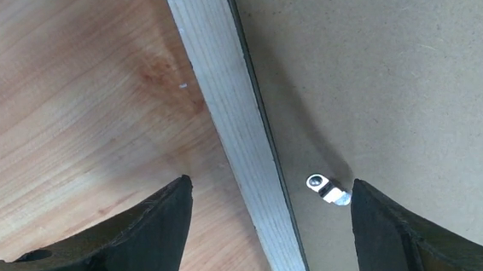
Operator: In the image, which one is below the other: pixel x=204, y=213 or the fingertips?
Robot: Pixel x=204, y=213.
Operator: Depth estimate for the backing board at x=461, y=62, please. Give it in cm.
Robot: Approx. 13.0 centimetres.
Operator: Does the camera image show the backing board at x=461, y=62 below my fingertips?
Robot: No.
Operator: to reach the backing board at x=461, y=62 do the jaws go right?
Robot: Yes.
